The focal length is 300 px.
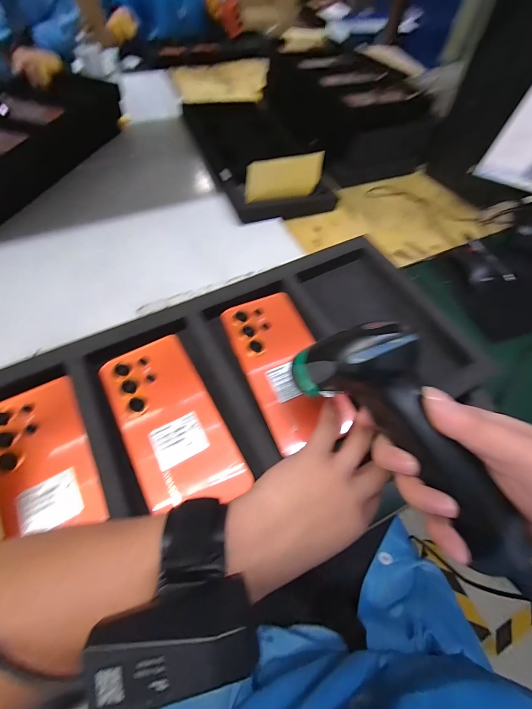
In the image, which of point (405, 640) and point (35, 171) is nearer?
point (405, 640)

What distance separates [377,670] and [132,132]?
3.586ft

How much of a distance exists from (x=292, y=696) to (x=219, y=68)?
1496 millimetres

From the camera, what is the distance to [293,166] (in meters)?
0.53

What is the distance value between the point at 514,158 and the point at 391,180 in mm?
229

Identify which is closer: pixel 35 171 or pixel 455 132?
pixel 35 171

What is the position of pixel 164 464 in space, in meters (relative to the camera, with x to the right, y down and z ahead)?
(-0.084, 0.090, 0.247)

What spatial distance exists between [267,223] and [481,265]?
422 millimetres

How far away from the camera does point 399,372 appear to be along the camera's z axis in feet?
0.65

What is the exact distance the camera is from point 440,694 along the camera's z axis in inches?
7.85

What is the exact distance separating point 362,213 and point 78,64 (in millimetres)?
1097

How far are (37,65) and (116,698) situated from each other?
3.511 feet

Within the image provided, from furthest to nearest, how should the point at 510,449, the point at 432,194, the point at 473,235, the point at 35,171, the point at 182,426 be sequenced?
1. the point at 432,194
2. the point at 473,235
3. the point at 35,171
4. the point at 182,426
5. the point at 510,449

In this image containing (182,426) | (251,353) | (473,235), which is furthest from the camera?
(473,235)

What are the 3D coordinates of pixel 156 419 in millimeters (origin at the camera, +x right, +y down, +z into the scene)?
(-97, 57, 265)

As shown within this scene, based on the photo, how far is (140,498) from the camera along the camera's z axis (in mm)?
235

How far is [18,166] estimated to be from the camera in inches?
20.99

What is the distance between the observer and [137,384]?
0.904 feet

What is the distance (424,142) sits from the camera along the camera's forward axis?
0.71 metres

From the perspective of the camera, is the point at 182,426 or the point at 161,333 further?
the point at 161,333

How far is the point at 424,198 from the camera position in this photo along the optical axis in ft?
2.27

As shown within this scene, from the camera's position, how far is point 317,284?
1.193 feet

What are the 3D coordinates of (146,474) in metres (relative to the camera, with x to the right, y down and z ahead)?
(-0.098, 0.098, 0.244)
